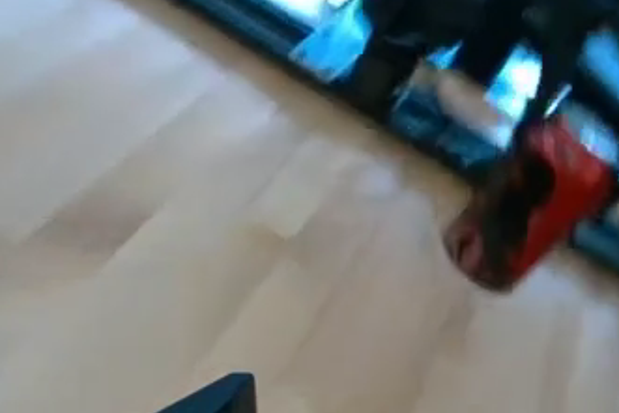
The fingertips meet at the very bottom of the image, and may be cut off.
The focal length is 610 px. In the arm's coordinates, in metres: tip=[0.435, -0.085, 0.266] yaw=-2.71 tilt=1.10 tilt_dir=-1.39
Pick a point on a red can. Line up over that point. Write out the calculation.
Red can: pixel (550, 185)
Spot straight below the gripper: below the picture
Offset right in the picture ≈ 0.152 m
Offset up in the picture ≈ 0.242 m
Picture right, in the arm's axes = (cos(yaw), sin(yaw)) = (cos(-2.71), sin(-2.71)) = (-0.908, -0.418)
Picture up, in the arm's axes = (-sin(yaw), cos(yaw)) = (0.418, -0.908)
Move = offset right · picture right + offset up · picture up = 0.152 · (-0.908, -0.418) + 0.242 · (0.418, -0.908) = (-0.037, -0.283) m
Goal = tip + move = (0.435, -0.085) + (-0.037, -0.283) = (0.398, -0.368) m
Distance to move = √((-0.037)² + (-0.283)²) = 0.285 m
Lined up before moving (within 0.02 m)? 0.285 ≥ 0.02, so no
